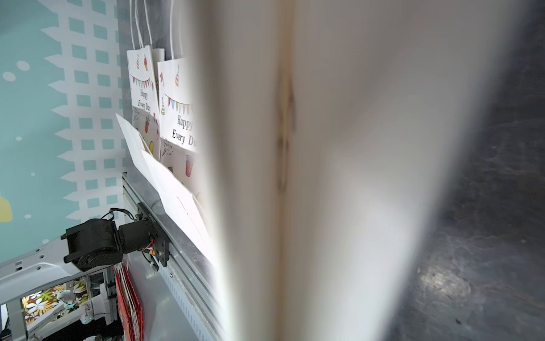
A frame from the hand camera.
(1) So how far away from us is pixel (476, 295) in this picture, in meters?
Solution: Roughly 0.119 m
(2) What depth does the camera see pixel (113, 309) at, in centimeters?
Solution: Roughly 114.3 cm
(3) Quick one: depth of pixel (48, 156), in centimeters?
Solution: Roughly 55.6 cm
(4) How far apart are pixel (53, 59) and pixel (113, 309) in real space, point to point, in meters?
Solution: Roughly 1.223 m
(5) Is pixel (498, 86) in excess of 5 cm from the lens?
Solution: Yes
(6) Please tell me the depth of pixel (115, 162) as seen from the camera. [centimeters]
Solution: Roughly 67.6 cm
